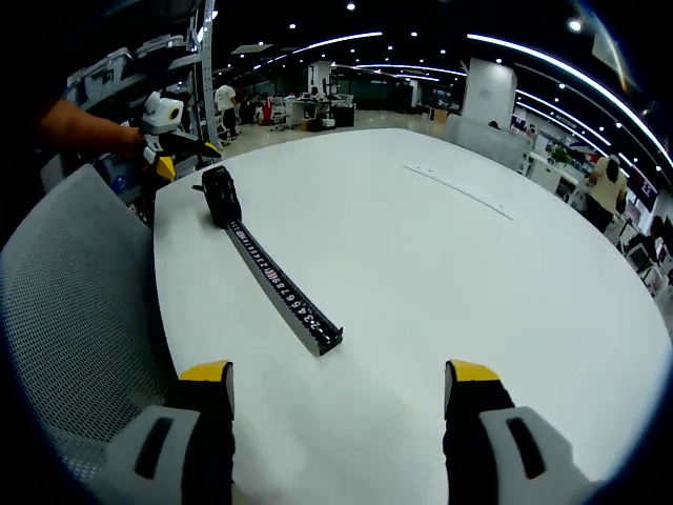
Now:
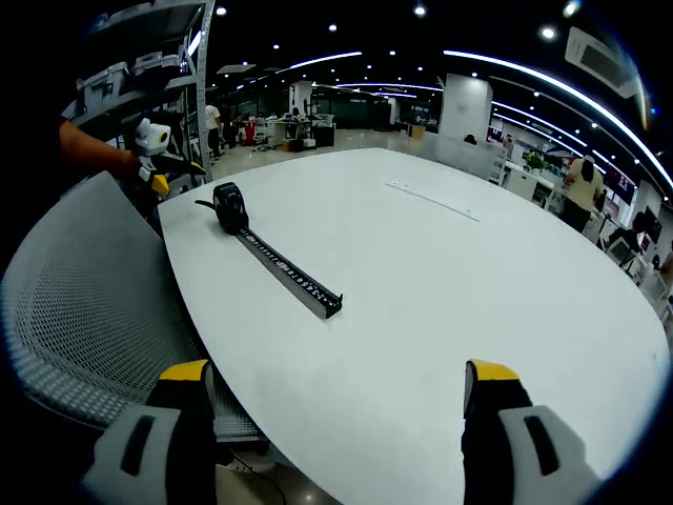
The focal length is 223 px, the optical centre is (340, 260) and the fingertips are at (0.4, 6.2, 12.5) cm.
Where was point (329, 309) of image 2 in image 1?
[324, 345]
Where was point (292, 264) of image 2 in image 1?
[284, 274]
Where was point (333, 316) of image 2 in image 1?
[329, 352]
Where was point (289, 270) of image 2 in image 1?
[279, 283]
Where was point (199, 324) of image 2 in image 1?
[171, 337]
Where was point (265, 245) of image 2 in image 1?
[255, 244]
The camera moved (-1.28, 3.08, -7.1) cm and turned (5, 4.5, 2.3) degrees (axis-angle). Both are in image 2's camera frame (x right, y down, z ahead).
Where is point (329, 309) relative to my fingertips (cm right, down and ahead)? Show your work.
Same point in image 1: (324, 345)
Lens distortion: small
Without the rotation = (324, 345) rotated by (-5, -4.5, -2.3) degrees = (309, 370)
Disparity in y = 370 − 309 = 61 px
Pixels from centre = 370 − 260 = 110 px
Depth = (focal length × move down − pixels from centre × move ahead) ÷ disparity = (223 × 3.08 − 110 × (-7.1)) ÷ 61 = (686.84 − (-781)) ÷ 61 = 1467.84 ÷ 61 = 24.1 cm
Right of the camera = (x − centre x) × depth ÷ focal length = (329 − 340) × 24.1 ÷ 223 = -1.2 cm
Down from the camera = (y − centre y) × depth ÷ focal length = (309 − 260) × 24.1 ÷ 223 = 5.3 cm
Offset = (right, down, depth) − fingertips = (-1.2, 5.3, 24.1) − (0.4, 6.2, 12.5) = (-1.6, -0.9, 11.6) cm
Would closing now pinch that exact spot? no
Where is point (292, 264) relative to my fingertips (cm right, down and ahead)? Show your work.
Same point in image 1: (284, 274)
Lens distortion: small
Without the rotation = (284, 274) rotated by (-5, -4.5, -2.3) degrees = (265, 297)
Disparity in y = 297 − 264 = 33 px
Pixels from centre = 297 − 260 = 37 px
Depth = (focal length × move down − pixels from centre × move ahead) ÷ disparity = (223 × 3.08 − 37 × (-7.1)) ÷ 33 = (686.84 − (-262.7)) ÷ 33 = 949.54 ÷ 33 = 28.8 cm
Right of the camera = (x − centre x) × depth ÷ focal length = (292 − 340) × 28.8 ÷ 223 = -6.2 cm
Down from the camera = (y − centre y) × depth ÷ focal length = (264 − 260) × 28.8 ÷ 223 = 0.5 cm
Offset = (right, down, depth) − fingertips = (-6.2, 0.5, 28.8) − (0.4, 6.2, 12.5) = (-6.6, -5.7, 16.3) cm
Would closing now pinch that exact spot? no
